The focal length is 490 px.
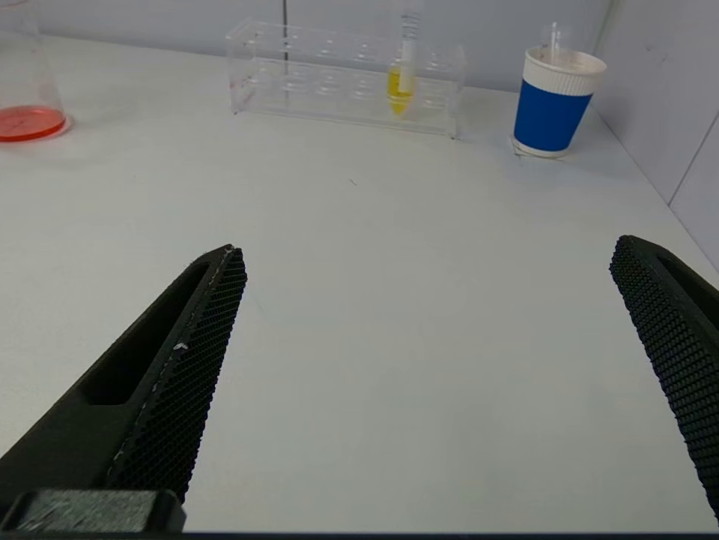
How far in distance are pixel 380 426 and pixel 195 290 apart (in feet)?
0.509

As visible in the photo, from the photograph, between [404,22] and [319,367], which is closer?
[319,367]

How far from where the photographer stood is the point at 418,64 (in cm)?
49.2

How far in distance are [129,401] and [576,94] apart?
0.472 metres

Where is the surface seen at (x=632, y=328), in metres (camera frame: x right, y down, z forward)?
(0.177, 0.038, 0.303)

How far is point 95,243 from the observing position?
33.8 cm

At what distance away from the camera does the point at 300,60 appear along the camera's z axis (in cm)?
66.4

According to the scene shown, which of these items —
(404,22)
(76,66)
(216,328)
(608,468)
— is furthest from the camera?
(76,66)

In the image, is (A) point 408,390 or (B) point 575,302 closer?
(A) point 408,390

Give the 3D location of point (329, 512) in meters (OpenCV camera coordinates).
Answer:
(-0.013, 0.103, 0.206)

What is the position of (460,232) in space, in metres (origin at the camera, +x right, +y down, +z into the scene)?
(0.080, -0.029, 0.377)

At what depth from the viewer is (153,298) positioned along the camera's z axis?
0.982 ft

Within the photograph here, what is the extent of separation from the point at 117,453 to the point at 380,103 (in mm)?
529

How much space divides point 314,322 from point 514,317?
127mm

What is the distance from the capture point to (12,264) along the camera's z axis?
0.315m

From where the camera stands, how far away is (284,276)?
32.3 centimetres

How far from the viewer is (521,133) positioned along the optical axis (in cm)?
49.3

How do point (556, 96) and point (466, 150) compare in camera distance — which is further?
point (466, 150)

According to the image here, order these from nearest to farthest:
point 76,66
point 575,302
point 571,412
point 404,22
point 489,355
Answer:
point 571,412 < point 489,355 < point 575,302 < point 404,22 < point 76,66

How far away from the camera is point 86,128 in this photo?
46.5 cm

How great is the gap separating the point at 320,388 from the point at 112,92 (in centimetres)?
44.5

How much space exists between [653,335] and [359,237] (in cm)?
27.3

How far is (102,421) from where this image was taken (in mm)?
77
